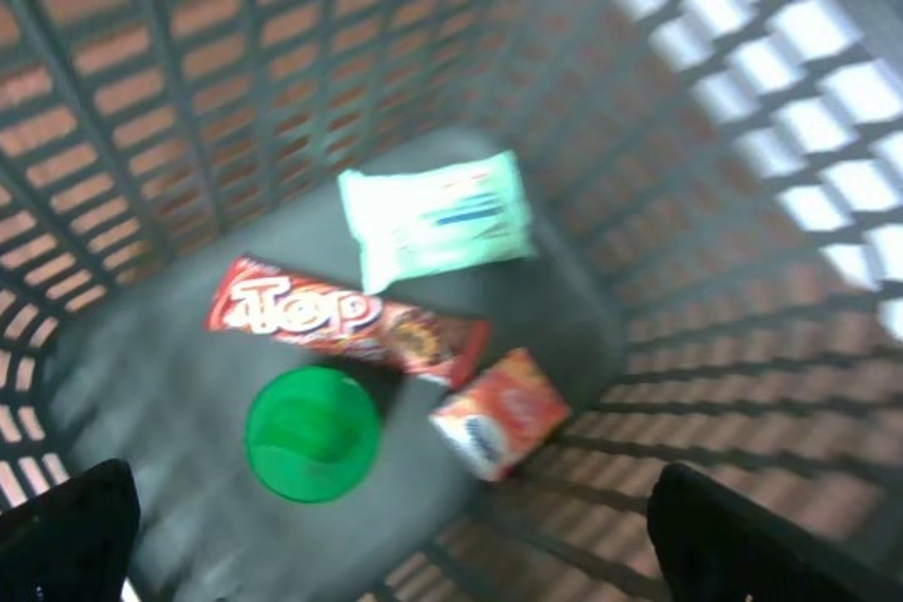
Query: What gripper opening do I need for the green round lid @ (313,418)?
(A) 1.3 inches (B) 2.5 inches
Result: (B) 2.5 inches
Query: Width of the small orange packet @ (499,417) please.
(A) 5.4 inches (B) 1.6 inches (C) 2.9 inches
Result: (C) 2.9 inches
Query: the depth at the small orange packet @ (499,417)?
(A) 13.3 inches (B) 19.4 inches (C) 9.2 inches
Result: (A) 13.3 inches
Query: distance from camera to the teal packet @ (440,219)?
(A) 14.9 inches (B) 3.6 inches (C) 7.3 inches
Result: (A) 14.9 inches
